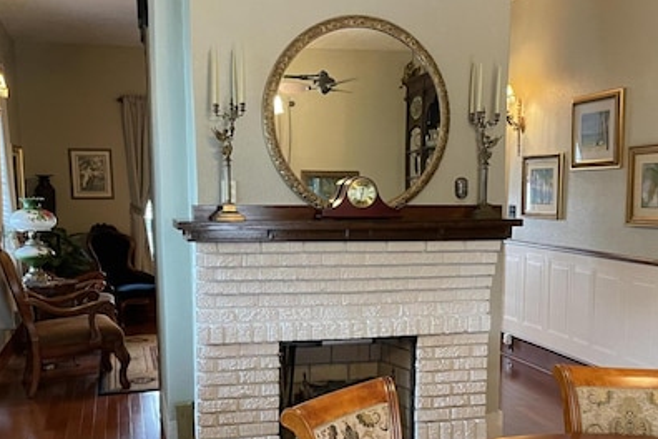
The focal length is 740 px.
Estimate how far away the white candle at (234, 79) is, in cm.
327.3
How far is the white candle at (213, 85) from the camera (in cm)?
323.4
